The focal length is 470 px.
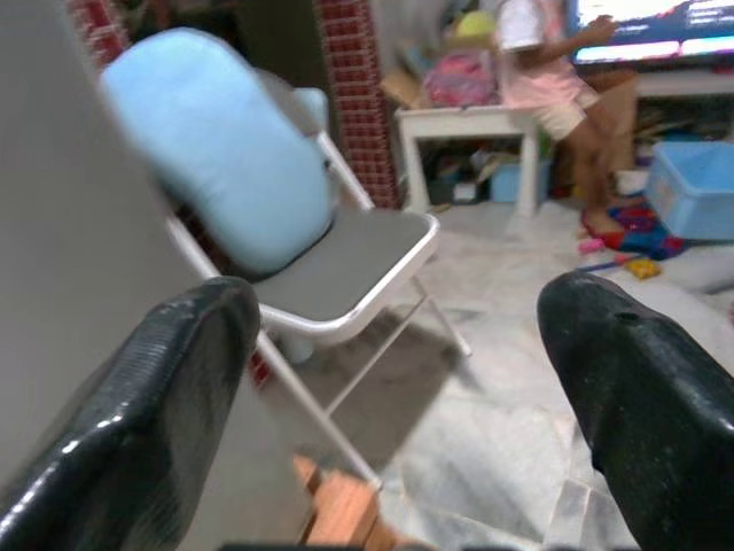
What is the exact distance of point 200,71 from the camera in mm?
842

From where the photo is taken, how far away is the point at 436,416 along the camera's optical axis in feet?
3.446

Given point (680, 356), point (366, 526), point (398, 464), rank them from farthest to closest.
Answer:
point (398, 464)
point (366, 526)
point (680, 356)

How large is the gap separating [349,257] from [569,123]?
0.869 meters

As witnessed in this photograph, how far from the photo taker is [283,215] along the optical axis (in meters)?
0.902

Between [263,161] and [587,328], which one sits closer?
[587,328]

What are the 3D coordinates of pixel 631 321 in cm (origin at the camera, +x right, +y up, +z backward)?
(4.3, -0.8, -7.5)

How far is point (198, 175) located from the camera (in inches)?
31.68

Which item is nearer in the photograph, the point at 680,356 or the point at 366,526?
the point at 680,356

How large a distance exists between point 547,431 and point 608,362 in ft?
3.301

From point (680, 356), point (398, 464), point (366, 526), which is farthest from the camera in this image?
point (398, 464)

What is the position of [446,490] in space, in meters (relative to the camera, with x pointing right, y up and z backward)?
(0.151, -0.420, -0.908)

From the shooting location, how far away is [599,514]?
2.714ft

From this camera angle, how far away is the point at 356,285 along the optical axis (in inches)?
32.21

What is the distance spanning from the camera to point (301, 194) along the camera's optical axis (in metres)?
0.937

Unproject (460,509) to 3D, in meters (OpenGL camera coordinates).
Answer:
(0.172, -0.440, -0.876)

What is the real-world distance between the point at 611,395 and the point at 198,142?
0.848 m

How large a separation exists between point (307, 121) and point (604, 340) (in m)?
1.042

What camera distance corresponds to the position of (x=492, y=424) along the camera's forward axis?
3.306 ft

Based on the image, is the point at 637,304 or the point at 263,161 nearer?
the point at 637,304

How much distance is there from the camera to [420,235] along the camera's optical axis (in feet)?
2.973

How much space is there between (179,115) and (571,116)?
3.539 feet

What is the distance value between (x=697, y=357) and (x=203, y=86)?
0.917 meters
